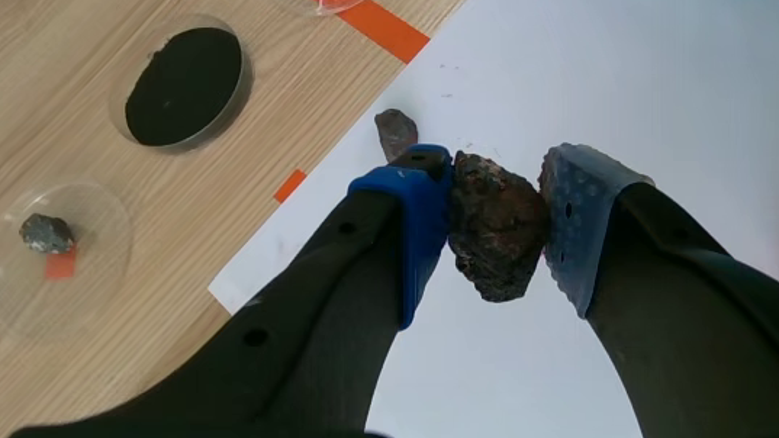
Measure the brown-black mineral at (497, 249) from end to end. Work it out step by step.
Actual size ≈ 3.7 cm
Opposite edges: (496, 302), (501, 167)
Apparent size = √((501 - 496)² + (302 - 167)²) = 135 px
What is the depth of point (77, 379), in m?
0.293
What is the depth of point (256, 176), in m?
0.312
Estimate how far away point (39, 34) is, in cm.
38.7
